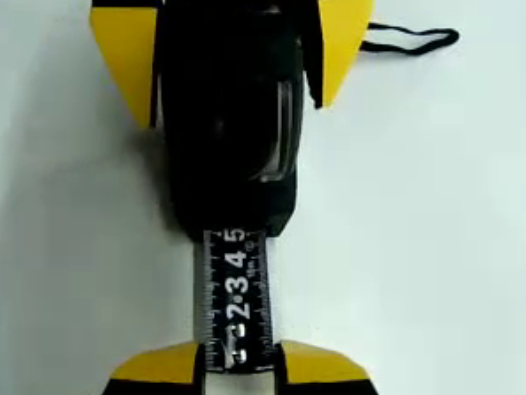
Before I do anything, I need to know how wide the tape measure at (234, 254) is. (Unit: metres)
0.022 m.
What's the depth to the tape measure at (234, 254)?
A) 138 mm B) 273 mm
A
